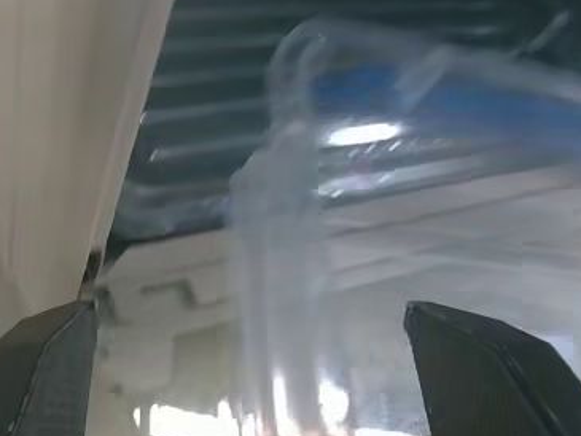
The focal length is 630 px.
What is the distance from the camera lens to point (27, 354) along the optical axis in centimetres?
7.0

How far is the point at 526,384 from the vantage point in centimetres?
7.2

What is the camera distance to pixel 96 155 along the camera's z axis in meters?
0.103

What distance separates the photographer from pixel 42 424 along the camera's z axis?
66mm

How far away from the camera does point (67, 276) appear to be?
0.457 feet

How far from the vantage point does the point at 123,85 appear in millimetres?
90
